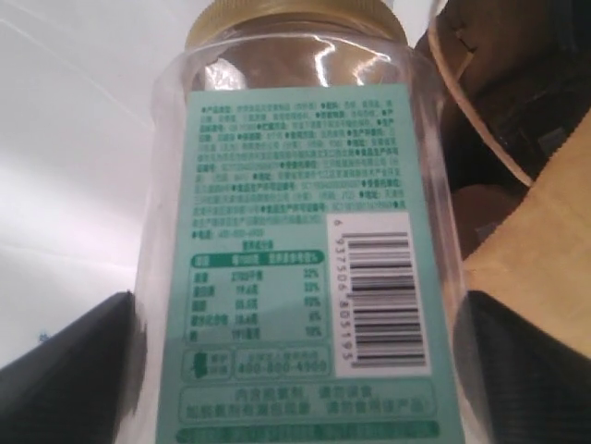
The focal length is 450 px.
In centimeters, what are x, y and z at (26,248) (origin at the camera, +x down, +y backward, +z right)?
(4.6, -45.4, -26.5)

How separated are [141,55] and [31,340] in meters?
0.323

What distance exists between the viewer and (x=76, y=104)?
473 millimetres

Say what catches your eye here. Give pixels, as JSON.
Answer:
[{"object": "gold-lidded clear jar", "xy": [306, 232]}]

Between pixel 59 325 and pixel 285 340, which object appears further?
pixel 59 325

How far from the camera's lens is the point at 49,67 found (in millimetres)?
458

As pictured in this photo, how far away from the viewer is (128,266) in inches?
19.94

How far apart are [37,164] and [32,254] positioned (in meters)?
0.090

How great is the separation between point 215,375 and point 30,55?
1.568 ft

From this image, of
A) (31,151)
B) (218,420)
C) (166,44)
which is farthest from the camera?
(166,44)

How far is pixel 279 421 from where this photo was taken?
0.211 feet

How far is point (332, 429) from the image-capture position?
6.2cm

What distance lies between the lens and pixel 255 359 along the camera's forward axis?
75 mm

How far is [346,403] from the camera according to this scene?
68mm

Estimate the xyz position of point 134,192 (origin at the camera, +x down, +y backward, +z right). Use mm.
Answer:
(-10, -508, -178)

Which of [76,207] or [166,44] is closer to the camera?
[76,207]

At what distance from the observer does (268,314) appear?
3.10 inches

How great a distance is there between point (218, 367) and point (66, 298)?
1.541 ft
